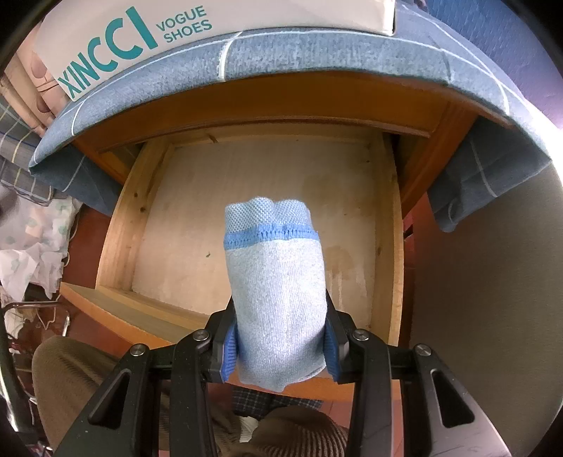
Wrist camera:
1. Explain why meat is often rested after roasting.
Resting lets the juices settle back through the meat, so less runs out when it is carved.
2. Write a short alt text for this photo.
Gripper holding rolled fabric over an open drawer
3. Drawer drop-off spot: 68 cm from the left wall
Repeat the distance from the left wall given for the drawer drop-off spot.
68 cm
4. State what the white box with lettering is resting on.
The white box is resting on a blue cloth with white lines that covers the wooden furniture.
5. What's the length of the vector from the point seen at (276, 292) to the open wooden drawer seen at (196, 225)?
25.6 cm
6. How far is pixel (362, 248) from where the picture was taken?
26.6 cm
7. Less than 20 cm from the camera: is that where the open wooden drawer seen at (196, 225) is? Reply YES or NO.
NO
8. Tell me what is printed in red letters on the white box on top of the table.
The lettering on the white box is teal rather than red, and it includes "VINCCI" and "SHOES".
